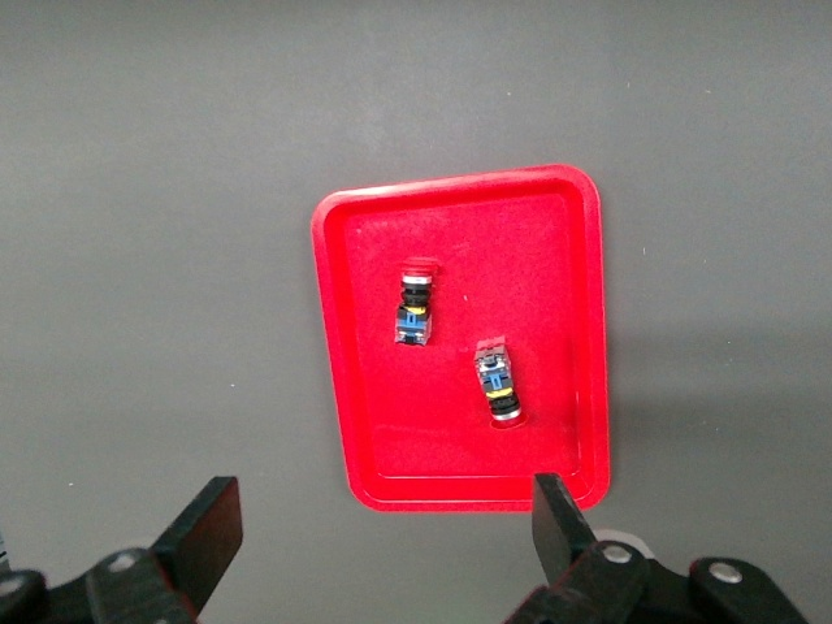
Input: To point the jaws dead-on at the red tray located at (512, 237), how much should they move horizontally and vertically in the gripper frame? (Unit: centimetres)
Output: right 9.8; up 11.0
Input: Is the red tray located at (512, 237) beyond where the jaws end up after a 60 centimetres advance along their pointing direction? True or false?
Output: false
